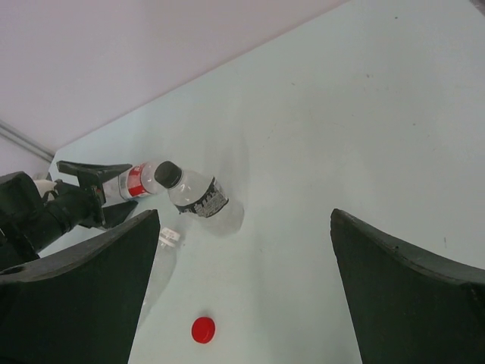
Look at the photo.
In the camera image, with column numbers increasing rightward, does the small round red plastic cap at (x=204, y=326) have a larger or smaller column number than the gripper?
smaller
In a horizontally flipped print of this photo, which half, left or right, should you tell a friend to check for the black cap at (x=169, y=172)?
right
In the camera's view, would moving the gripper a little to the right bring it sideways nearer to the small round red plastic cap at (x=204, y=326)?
no
